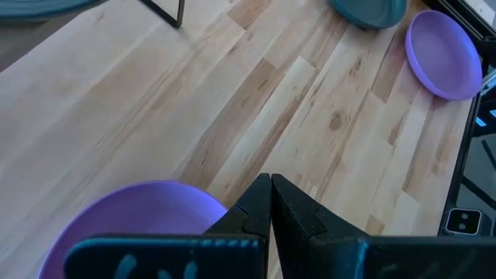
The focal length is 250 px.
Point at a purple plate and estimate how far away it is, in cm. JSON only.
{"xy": [442, 51], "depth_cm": 52.7}
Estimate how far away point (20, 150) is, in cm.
25.5
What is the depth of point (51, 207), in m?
0.253
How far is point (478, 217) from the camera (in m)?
0.384
